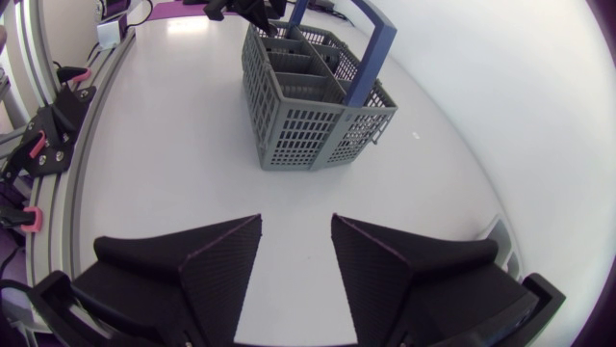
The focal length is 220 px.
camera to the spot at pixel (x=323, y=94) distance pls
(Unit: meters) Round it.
about 0.26 meters
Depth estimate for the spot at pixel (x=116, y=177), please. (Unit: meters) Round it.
about 0.20 meters
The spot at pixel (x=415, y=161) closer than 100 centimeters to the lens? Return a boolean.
true
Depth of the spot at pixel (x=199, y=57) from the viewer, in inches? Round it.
about 15 inches
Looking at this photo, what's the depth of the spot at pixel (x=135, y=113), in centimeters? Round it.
about 27 centimeters
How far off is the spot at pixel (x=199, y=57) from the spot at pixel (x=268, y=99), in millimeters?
about 288 millimeters
